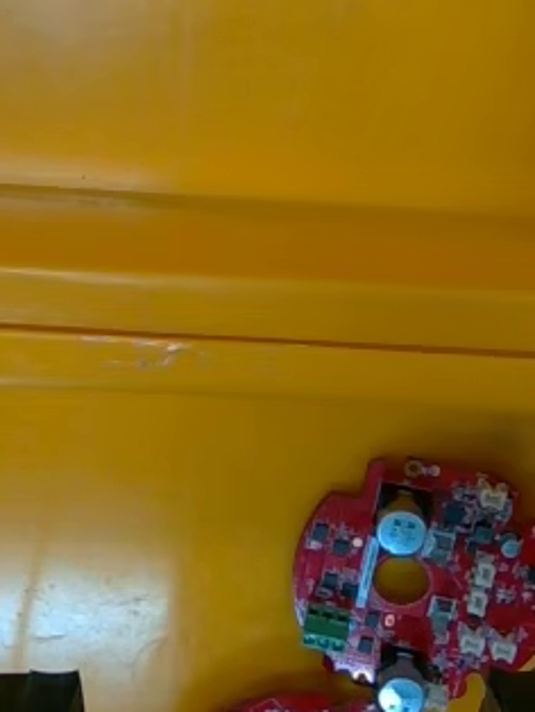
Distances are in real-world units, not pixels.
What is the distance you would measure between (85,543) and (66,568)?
1.2 cm

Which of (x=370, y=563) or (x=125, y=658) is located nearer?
(x=370, y=563)

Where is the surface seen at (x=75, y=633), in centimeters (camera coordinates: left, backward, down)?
(6.8, -32.7, 9.8)

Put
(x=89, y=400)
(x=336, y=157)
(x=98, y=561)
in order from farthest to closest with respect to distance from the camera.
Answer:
(x=98, y=561), (x=89, y=400), (x=336, y=157)

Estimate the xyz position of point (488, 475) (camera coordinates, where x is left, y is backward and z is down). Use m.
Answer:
(-0.073, -0.295, 0.039)

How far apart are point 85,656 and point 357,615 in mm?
99

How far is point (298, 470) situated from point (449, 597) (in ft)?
0.223

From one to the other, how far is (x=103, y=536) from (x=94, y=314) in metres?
0.122

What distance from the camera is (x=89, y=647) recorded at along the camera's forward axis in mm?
329

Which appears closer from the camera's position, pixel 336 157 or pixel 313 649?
pixel 336 157

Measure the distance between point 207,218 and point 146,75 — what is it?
0.150ft

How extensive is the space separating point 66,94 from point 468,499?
17.9 centimetres

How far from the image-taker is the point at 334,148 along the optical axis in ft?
0.866

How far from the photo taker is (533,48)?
254mm

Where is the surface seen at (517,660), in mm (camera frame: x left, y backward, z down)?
(-86, -313, 104)

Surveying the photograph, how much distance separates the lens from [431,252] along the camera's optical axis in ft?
0.787

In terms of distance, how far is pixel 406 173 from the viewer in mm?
267

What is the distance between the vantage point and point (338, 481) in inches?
12.05

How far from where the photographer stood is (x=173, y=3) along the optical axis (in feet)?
0.811

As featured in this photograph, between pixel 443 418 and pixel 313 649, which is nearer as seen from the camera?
pixel 443 418

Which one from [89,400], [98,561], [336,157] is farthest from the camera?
[98,561]

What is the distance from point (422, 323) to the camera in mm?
217

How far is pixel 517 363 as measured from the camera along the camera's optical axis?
0.724 feet
